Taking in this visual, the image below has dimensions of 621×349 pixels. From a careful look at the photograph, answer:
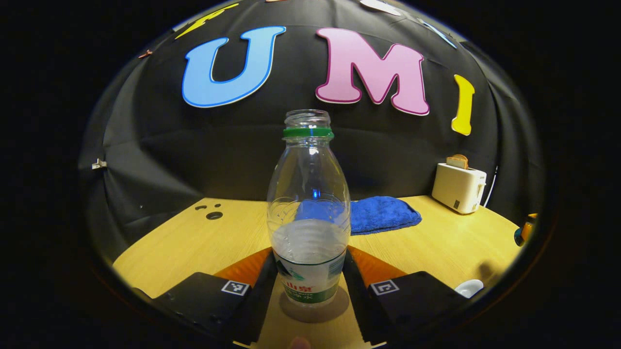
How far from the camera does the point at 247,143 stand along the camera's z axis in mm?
385

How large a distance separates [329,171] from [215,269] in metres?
0.271

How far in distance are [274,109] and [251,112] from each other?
0.197ft

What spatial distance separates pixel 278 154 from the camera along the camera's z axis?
0.406m

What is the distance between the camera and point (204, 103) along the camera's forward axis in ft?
1.000

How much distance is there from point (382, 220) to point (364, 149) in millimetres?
220

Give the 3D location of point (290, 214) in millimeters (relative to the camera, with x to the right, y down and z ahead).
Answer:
(-12, 27, 92)

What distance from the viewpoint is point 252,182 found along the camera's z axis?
17.67 inches

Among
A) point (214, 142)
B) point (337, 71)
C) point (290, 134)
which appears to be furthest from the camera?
point (214, 142)

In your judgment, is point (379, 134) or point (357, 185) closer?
point (379, 134)

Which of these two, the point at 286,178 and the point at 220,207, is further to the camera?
the point at 220,207

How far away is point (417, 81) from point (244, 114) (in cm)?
50.8

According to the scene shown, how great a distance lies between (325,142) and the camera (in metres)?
0.095

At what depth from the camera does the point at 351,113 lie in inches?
14.02

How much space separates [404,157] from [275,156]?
15.41 inches

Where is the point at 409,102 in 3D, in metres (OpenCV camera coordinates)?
(0.281, -0.238, 0.325)

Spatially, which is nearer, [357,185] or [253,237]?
[253,237]

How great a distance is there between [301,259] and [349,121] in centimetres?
37.2

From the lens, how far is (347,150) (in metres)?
0.406

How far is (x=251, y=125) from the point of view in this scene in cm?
36.2

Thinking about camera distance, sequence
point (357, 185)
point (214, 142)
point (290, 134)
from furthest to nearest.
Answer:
point (357, 185) > point (214, 142) > point (290, 134)

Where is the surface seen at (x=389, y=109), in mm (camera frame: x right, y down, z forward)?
(217, -206, 346)

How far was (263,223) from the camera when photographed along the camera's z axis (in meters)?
0.359
